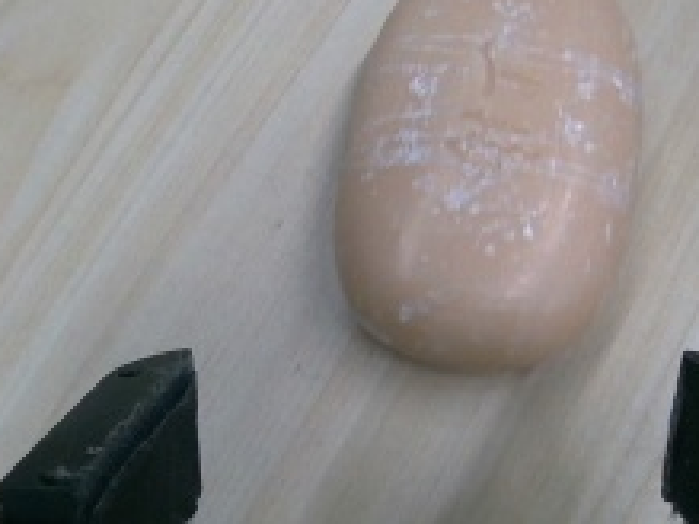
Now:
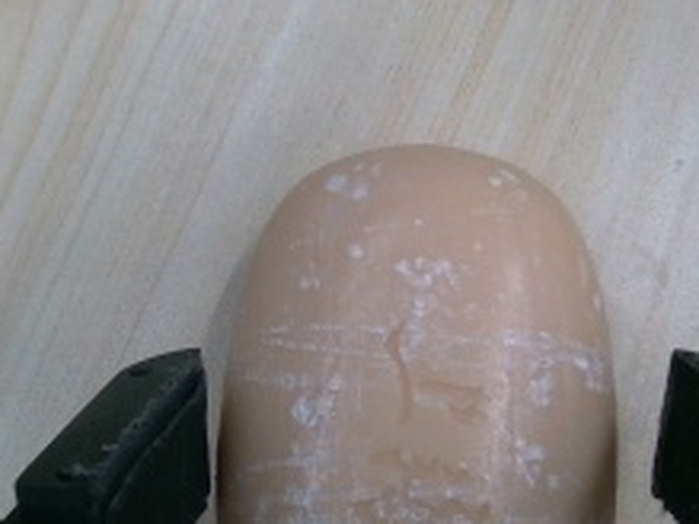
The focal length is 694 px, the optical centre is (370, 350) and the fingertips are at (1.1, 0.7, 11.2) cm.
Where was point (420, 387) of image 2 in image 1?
[501, 75]
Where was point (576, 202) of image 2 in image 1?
[627, 7]
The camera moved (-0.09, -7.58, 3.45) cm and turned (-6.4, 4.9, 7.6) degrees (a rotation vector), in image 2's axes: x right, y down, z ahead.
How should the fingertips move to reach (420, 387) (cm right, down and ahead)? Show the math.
Same point in image 1: (501, 75)
Lens distortion: small
Without the rotation = (501, 75) rotated by (6.4, -4.9, -7.6) degrees = (402, -28)
Disparity in y = -28 - 387 = -415 px
Pixels from centre = -28 - 350 = -378 px
Depth = (focal length * move down - pixels from centre * move ahead) / disparity = (694 * (-7.58) - (-378) * 3.45) / (-415) = (-5260.52 - (-1304.1)) / (-415) = -3956.42 / (-415) = 9.5 cm
Right of the camera = (x - centre x) * depth / focal length = (420 - 370) * 9.5 / 694 = 0.7 cm
Down from the camera = (y - centre y) * depth / focal length = (387 - 350) * 9.5 / 694 = 0.5 cm
Offset = (right, down, depth) - fingertips = (0.7, 0.5, 9.5) - (1.1, 0.7, 11.2) = (-0.4, -0.2, -1.7) cm
Would the fingertips close on that exact spot? yes
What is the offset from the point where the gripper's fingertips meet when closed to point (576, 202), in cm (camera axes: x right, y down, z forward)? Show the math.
Same point in image 1: (627, 7)
Lens distortion: small
Without the rotation = (627, 7) rotated by (6.4, -4.9, -7.6) degrees = (522, -114)
Disparity in y = -114 - 202 = -316 px
Pixels from centre = -114 - 350 = -464 px
Depth = (focal length * move down - pixels from centre * move ahead) / disparity = (694 * (-7.58) - (-464) * 3.45) / (-316) = (-5260.52 - (-1600.8)) / (-316) = -3659.72 / (-316) = 11.6 cm
Right of the camera = (x - centre x) * depth / focal length = (576 - 370) * 11.6 / 694 = 3.4 cm
Down from the camera = (y - centre y) * depth / focal length = (202 - 350) * 11.6 / 694 = -2.5 cm
Offset = (right, down, depth) - fingertips = (3.4, -2.5, 11.6) - (1.1, 0.7, 11.2) = (2.3, -3.2, 0.4) cm
Would the fingertips close on that exact spot? no
